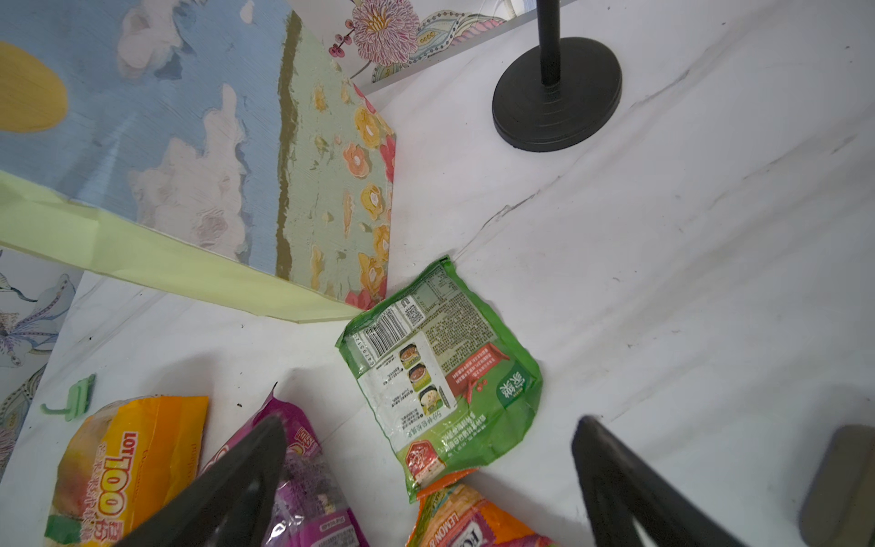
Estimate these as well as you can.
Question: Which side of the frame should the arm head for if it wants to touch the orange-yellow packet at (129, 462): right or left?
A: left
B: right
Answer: A

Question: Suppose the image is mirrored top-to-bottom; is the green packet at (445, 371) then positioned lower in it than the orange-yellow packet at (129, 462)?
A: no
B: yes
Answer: B

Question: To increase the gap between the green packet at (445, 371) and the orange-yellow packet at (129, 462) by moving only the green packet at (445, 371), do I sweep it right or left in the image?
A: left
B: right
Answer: B

